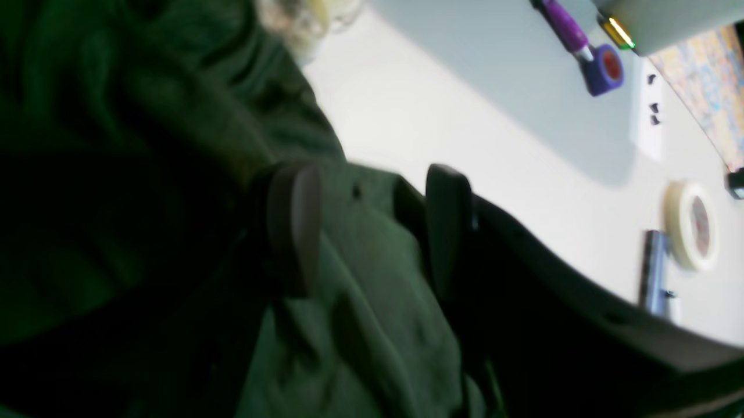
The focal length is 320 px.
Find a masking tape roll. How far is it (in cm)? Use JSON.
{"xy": [691, 232], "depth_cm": 38.1}
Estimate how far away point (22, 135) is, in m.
0.125
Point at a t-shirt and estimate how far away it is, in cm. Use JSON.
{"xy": [174, 116], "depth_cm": 14.2}
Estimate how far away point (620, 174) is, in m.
0.354
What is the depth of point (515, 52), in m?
0.299
